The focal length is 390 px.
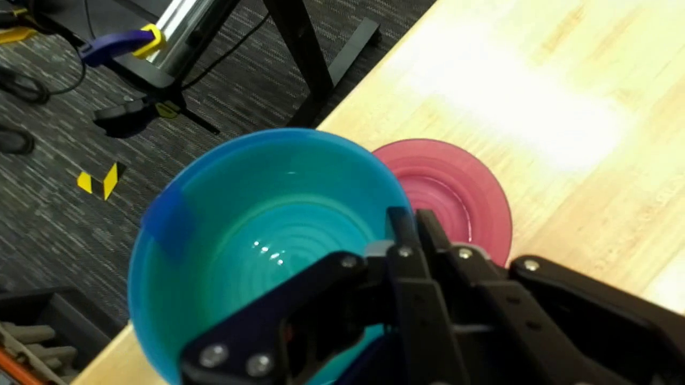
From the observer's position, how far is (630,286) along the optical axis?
11.23 inches

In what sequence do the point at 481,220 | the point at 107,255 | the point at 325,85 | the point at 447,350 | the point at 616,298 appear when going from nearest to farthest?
the point at 447,350 → the point at 616,298 → the point at 481,220 → the point at 325,85 → the point at 107,255

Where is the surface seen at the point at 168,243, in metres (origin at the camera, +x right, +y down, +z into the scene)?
(-0.082, 0.024, 0.186)

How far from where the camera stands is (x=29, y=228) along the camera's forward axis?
142.4cm

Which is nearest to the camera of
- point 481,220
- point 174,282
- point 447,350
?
point 447,350

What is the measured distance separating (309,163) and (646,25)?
302mm

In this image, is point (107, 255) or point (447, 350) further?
point (107, 255)

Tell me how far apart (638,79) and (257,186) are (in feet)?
0.99

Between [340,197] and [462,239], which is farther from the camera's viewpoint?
[462,239]

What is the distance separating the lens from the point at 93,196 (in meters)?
1.41

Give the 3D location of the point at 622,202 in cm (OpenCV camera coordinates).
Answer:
(20.9, 0.8, 29.4)

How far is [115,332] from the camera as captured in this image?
1258mm

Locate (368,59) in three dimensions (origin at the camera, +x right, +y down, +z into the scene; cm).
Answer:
(8.8, -45.1, 133.0)

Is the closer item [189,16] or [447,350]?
[447,350]

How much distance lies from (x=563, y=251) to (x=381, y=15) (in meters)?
1.24

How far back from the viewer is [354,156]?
0.19 meters

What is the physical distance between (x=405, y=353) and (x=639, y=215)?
30.0cm

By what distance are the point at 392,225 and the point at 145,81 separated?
44.4cm

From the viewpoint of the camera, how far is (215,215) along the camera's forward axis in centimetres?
20.1

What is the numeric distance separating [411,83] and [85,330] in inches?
52.45

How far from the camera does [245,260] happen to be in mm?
205

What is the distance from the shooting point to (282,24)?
2.810 feet

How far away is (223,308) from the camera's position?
198mm
